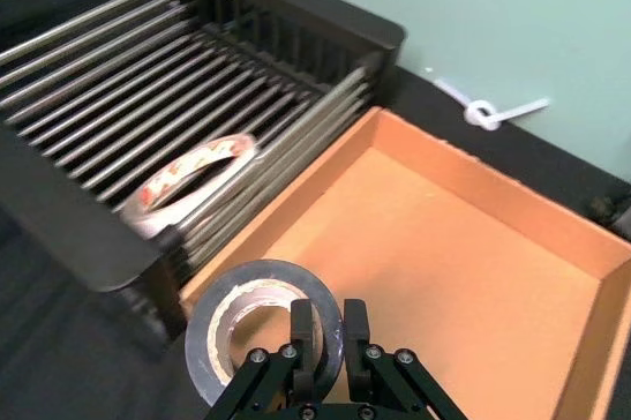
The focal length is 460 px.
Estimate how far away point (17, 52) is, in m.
0.309
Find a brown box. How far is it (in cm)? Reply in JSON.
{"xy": [512, 295], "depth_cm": 29.2}
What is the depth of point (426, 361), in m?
0.262
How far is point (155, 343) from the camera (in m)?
0.261
